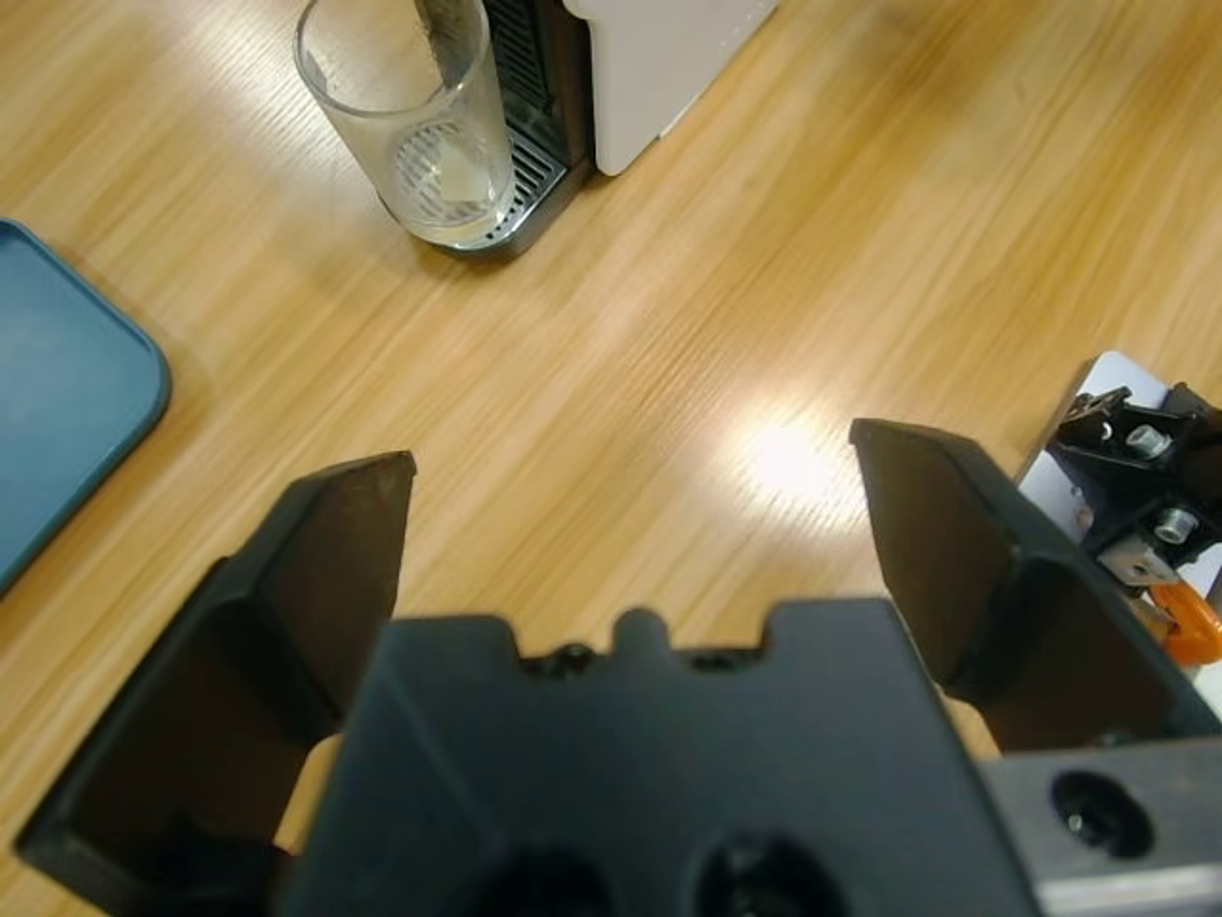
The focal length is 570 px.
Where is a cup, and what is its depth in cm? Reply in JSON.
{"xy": [401, 71], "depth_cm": 26.1}
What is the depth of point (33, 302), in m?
0.30
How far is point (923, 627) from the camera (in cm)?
9.5
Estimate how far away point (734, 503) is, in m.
0.29
